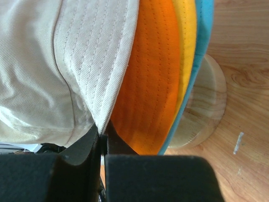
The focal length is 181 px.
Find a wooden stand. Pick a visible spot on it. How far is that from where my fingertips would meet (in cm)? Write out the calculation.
Where the fingertips would meet: at (104, 123), depth ≈ 14.9 cm
Wooden stand: at (204, 109), depth ≈ 22.2 cm
Forward = object depth − fingertip depth = 22.2 − 14.9 = 7.3 cm
Right of the fingertips ≈ 12.0 cm
Down from the fingertips ≈ -0.8 cm
Distance = √(forward² + right² + down²) = √(7.3² + 12.0² + (-0.8)²) = 14.1 cm
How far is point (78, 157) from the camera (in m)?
0.072
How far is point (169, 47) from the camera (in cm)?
12.2
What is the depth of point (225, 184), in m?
0.203
